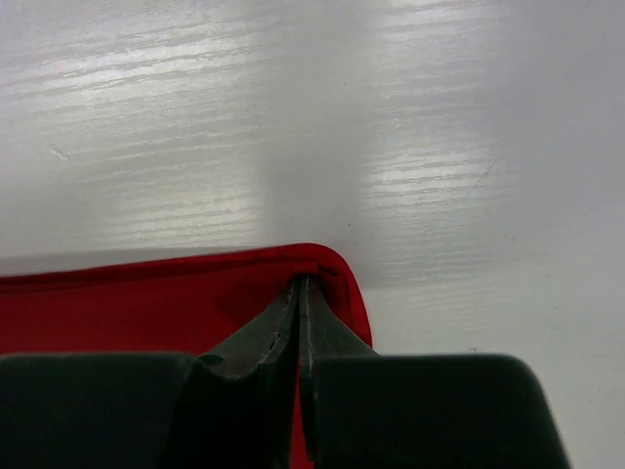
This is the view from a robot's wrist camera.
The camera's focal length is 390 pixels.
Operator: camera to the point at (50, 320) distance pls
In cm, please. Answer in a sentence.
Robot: From where the picture was taken, the point at (50, 320) is about 16.0 cm away.
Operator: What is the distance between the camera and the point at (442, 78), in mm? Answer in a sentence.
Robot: The point at (442, 78) appears at a camera distance of 118 mm.
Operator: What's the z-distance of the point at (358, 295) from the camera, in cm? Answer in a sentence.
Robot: In this image, the depth of the point at (358, 295) is roughly 15.6 cm.
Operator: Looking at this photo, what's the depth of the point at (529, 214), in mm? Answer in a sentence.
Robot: From where the picture was taken, the point at (529, 214) is about 139 mm away.
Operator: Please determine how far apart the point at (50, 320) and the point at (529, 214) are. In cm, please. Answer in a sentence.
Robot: The point at (50, 320) and the point at (529, 214) sit about 19.5 cm from each other.
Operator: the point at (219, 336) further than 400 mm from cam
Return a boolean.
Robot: False
